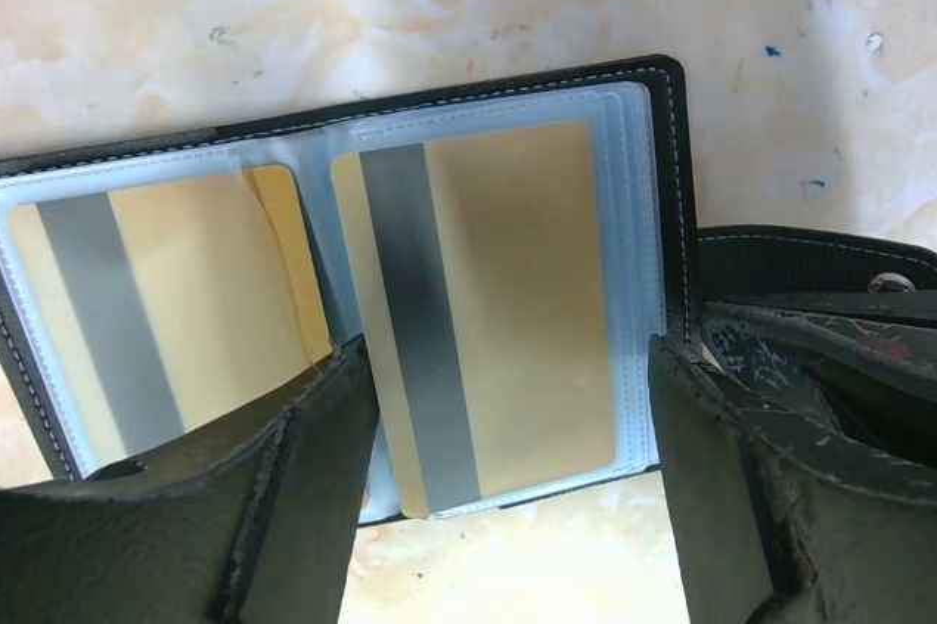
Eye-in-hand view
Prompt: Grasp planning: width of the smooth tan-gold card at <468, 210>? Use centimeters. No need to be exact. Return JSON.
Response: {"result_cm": 5}

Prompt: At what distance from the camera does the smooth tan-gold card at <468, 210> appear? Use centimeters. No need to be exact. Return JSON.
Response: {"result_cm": 13}

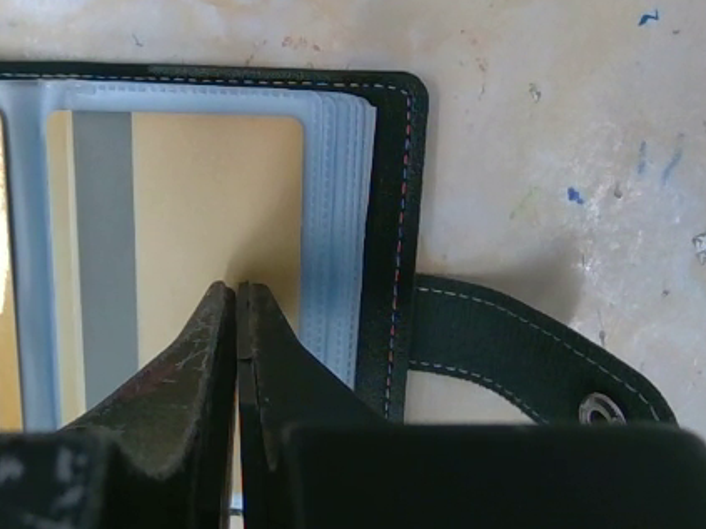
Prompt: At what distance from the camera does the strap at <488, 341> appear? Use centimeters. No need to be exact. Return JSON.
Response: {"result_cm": 15}

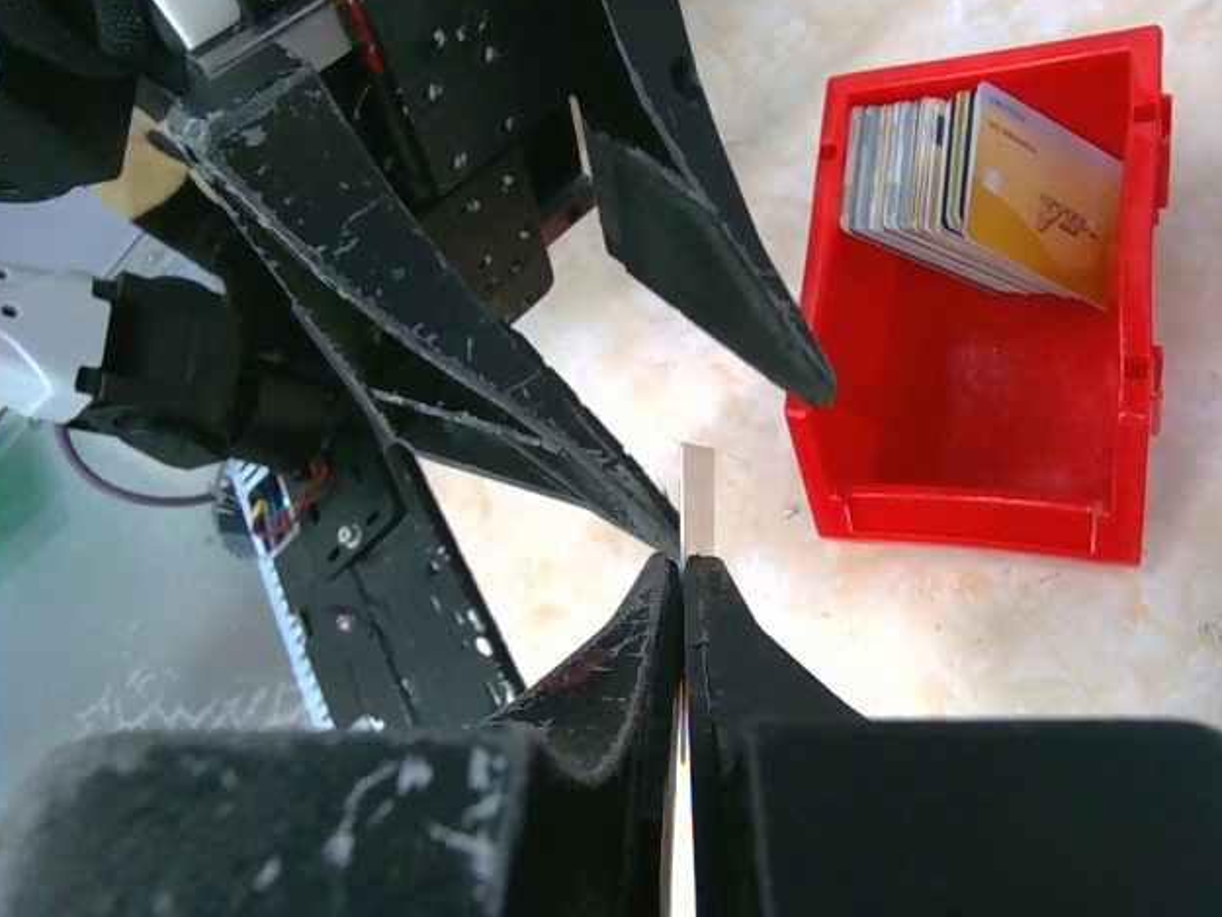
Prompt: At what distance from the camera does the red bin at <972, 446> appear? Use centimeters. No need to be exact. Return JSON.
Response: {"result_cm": 36}

